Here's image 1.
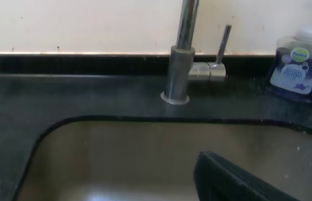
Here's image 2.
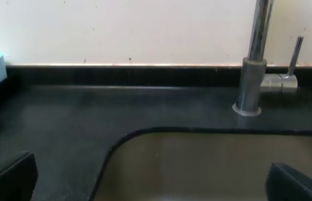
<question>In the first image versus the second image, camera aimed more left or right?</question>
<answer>right</answer>
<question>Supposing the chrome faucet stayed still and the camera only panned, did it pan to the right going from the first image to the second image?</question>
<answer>no</answer>
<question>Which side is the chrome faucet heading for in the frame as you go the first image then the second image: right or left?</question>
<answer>right</answer>
